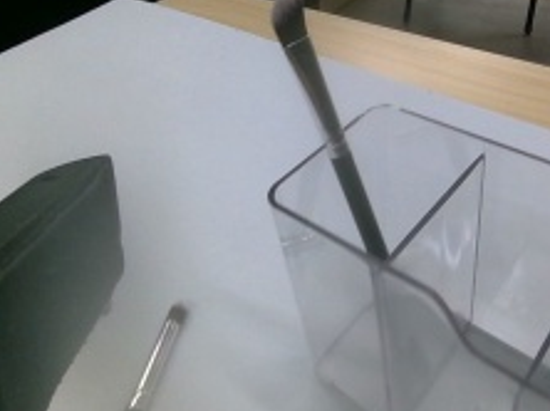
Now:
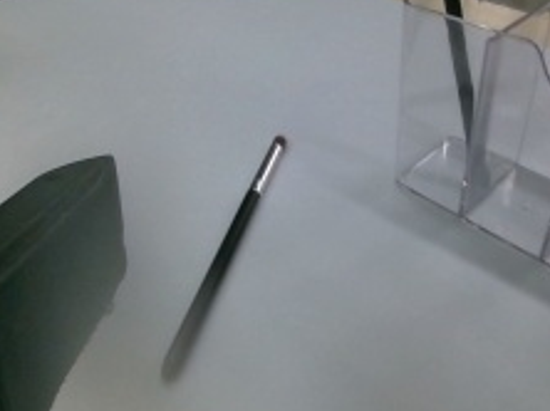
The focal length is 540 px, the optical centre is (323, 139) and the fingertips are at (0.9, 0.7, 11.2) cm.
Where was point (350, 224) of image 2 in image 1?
out of view
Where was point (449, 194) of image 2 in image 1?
[377, 396]
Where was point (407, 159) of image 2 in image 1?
[324, 341]
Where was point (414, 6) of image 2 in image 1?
[284, 209]
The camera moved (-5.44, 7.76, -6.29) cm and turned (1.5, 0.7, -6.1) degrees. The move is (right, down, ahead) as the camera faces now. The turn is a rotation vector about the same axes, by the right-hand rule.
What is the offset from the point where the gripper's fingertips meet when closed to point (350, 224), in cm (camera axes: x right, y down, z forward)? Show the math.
Match in image 1: out of view, so can't triangulate
Depth by eye: about 26.2 cm
Right of the camera = (x - centre x) * depth / focal length = (350 - 323) * 26.2 / 540 = 1.3 cm
Down from the camera = (y - centre y) * depth / focal length = (224 - 139) * 26.2 / 540 = 4.1 cm
From the fingertips = (right, down, depth) - fingertips = (1.3, 4.1, 26.2) - (0.9, 0.7, 11.2) = (0.4, 3.4, 15.0) cm
Between the fingers? no
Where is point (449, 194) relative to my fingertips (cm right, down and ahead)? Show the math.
Match in image 1: (377, 396)
Lens distortion: small
Corrected for the turn = (377, 396) rotated by (-1.5, -0.7, 6.1) degrees = (342, 417)
Disparity in y = 417 - 194 = 223 px
Pixels from centre = 417 - 139 = 278 px
Depth = (focal length * move down - pixels from centre * move ahead) / disparity = (540 * 7.76 - 278 * (-6.29)) / 223 = (4190.4 - (-1748.62)) / 223 = 5939.02 / 223 = 26.6 cm
Right of the camera = (x - centre x) * depth / focal length = (449 - 323) * 26.6 / 540 = 6.2 cm
Down from the camera = (y - centre y) * depth / focal length = (194 - 139) * 26.6 / 540 = 2.7 cm
From the fingertips = (right, down, depth) - fingertips = (6.2, 2.7, 26.6) - (0.9, 0.7, 11.2) = (5.3, 2.0, 15.4) cm
Between the fingers? no
